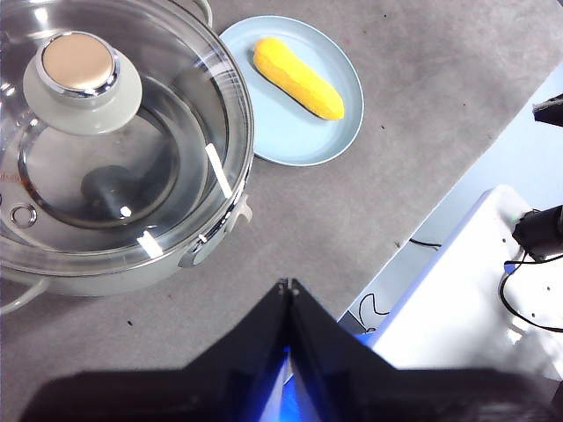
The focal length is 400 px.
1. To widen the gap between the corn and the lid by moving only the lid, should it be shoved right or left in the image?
left
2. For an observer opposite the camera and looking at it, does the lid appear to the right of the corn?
yes
